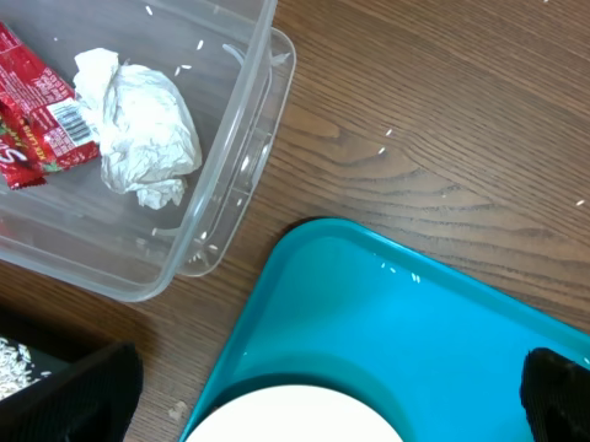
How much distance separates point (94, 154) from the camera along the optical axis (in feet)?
0.964

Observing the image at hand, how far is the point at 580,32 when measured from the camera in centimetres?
29.0

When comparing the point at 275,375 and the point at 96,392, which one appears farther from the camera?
the point at 275,375

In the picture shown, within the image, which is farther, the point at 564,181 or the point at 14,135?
the point at 564,181

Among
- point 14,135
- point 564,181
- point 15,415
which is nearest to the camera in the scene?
point 15,415

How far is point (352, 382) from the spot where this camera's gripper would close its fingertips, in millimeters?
231

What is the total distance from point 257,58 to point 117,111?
0.111 metres

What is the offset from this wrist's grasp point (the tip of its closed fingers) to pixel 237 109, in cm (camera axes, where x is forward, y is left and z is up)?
(10.3, 3.6, 8.8)

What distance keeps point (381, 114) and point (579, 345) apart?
23.8cm

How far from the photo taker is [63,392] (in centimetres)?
7.3

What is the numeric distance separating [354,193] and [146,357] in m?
0.202

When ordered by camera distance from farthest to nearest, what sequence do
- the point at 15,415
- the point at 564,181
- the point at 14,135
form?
the point at 564,181
the point at 14,135
the point at 15,415

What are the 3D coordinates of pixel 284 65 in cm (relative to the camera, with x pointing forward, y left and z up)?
(29.9, 0.7, 11.5)

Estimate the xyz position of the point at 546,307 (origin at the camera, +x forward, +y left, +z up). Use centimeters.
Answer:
(29.8, -20.0, -6.9)

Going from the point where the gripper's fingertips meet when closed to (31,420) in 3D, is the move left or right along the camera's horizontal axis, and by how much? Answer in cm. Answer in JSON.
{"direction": "left", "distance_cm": 5.0}

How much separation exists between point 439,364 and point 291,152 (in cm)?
19.9

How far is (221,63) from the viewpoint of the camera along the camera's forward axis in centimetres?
29.6

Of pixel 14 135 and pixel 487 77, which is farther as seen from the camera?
pixel 487 77

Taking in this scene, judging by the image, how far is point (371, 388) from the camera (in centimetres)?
30.4

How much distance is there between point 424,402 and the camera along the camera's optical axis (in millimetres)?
302

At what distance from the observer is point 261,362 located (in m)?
0.308

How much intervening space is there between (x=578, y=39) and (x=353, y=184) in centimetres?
21.1

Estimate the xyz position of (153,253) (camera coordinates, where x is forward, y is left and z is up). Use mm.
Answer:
(308, 104, -24)

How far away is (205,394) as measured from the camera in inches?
12.06

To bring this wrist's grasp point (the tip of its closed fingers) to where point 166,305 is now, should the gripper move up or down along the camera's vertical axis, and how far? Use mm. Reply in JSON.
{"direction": "down", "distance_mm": 30}

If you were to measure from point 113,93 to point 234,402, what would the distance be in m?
0.227

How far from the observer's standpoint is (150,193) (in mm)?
280
